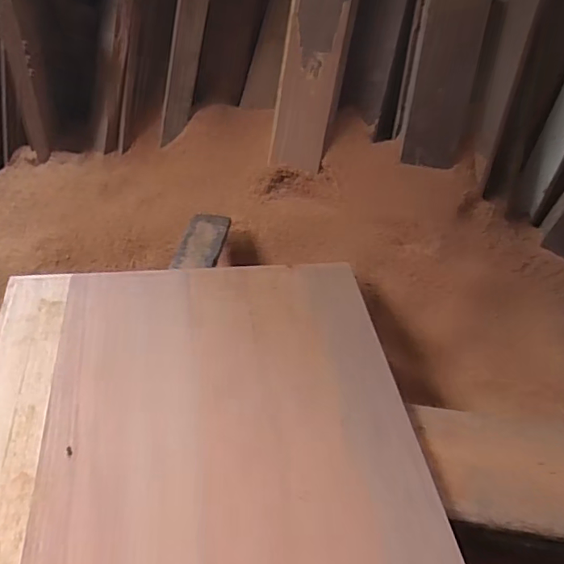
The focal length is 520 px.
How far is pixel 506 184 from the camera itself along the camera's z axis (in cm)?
116.1

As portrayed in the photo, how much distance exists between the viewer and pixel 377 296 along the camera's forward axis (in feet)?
3.523

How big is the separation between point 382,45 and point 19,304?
842mm

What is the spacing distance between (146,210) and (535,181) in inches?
36.06

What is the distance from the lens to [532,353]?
37.43 inches

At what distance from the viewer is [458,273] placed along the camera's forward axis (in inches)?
40.89

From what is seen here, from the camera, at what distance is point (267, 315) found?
895 millimetres

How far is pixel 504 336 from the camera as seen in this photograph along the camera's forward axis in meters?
0.970

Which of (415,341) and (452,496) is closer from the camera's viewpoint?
(452,496)

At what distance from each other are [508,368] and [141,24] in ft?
3.552

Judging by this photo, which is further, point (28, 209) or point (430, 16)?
point (28, 209)

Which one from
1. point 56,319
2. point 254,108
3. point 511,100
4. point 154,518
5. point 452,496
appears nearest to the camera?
point 154,518

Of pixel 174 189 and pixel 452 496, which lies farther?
pixel 174 189

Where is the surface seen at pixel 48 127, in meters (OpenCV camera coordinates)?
(-0.599, -0.398, 1.335)

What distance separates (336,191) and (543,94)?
1.589 ft

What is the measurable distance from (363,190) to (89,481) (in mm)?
776

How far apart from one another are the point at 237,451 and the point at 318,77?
0.766 metres

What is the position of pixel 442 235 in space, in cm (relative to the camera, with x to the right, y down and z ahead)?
(33.7, -9.8, 108.0)

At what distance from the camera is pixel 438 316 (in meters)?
1.025

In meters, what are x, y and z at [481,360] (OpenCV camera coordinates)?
(0.375, 0.147, 0.972)

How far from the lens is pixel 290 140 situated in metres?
1.146

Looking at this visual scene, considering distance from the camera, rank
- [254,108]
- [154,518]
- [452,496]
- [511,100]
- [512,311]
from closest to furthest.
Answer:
[154,518]
[452,496]
[512,311]
[511,100]
[254,108]

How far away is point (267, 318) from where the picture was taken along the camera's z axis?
2.918ft
